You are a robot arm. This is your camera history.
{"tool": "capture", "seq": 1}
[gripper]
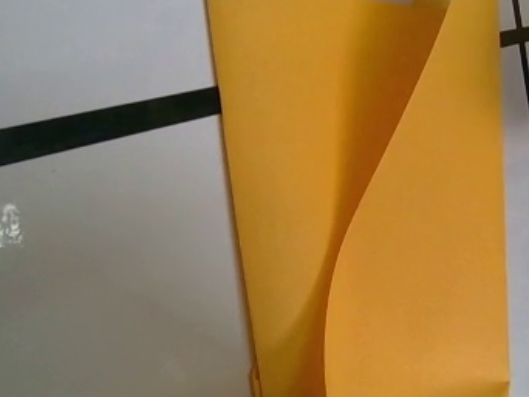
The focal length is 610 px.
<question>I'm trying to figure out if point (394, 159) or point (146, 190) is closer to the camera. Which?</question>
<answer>point (146, 190)</answer>
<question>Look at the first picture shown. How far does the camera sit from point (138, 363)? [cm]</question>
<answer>8.0 cm</answer>
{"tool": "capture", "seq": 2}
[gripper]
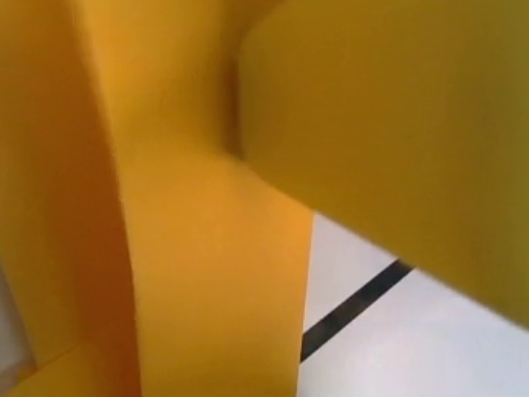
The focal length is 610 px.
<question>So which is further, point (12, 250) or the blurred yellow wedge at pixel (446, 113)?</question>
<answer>point (12, 250)</answer>
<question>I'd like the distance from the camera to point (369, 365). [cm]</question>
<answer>10.8 cm</answer>
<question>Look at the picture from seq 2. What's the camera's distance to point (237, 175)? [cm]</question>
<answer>7.5 cm</answer>
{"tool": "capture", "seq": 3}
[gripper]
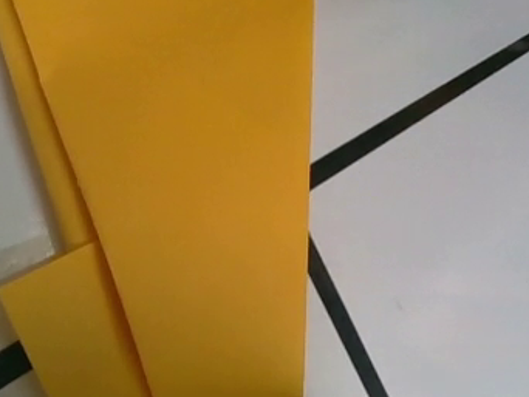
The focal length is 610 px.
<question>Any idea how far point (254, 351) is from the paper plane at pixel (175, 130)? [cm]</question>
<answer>3.5 cm</answer>
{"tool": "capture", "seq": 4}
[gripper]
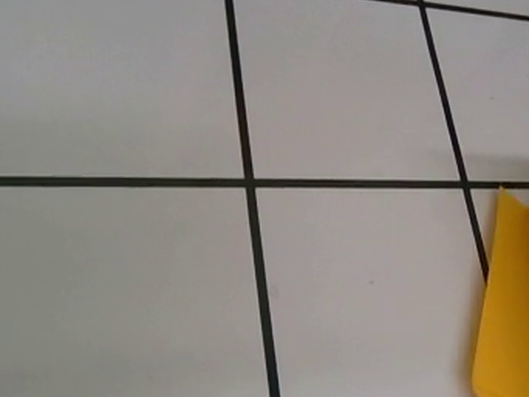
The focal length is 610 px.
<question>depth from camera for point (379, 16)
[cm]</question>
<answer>29.5 cm</answer>
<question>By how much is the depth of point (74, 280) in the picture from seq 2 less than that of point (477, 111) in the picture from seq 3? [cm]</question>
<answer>5.8 cm</answer>
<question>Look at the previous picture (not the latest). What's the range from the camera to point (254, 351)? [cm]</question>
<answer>9.2 cm</answer>
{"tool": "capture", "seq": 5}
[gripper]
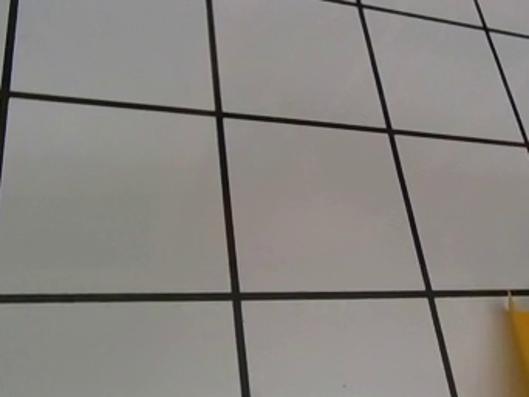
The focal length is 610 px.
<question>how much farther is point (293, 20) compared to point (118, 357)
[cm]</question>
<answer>12.8 cm</answer>
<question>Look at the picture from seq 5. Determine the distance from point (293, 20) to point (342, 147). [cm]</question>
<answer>9.2 cm</answer>
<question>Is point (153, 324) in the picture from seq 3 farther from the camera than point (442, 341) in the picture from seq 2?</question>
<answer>no</answer>
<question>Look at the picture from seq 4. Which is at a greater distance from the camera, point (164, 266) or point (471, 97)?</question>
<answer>point (471, 97)</answer>
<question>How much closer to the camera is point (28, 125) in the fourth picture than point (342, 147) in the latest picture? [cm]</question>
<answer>10.6 cm</answer>
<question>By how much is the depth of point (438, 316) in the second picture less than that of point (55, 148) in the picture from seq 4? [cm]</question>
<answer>10.5 cm</answer>
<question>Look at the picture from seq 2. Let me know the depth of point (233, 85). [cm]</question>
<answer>7.2 cm</answer>
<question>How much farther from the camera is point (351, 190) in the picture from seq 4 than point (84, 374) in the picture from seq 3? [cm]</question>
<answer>17.3 cm</answer>
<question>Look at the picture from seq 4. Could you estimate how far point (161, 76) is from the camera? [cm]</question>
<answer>25.0 cm</answer>
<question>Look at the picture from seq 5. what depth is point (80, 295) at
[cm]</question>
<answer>25.4 cm</answer>
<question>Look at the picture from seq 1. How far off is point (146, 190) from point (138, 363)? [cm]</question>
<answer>2.3 cm</answer>
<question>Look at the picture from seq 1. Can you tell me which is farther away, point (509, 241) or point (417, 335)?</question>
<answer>point (509, 241)</answer>
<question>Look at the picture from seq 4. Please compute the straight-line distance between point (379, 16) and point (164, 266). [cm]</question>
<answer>16.3 cm</answer>
